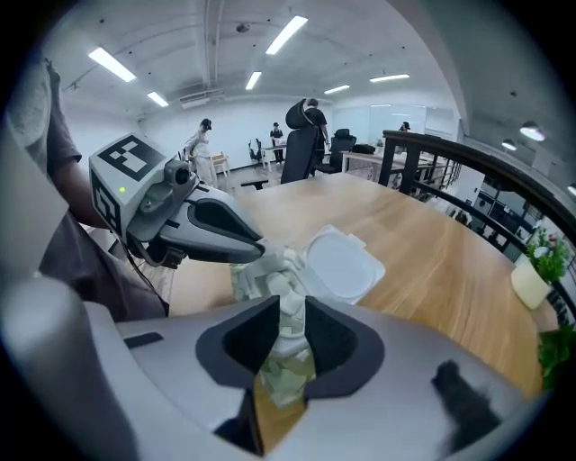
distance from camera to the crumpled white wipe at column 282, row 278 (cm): 13.7
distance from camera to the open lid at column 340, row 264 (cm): 13.5
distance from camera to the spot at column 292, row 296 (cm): 12.0
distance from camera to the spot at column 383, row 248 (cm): 24.9
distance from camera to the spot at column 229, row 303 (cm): 18.0
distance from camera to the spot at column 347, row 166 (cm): 190.5
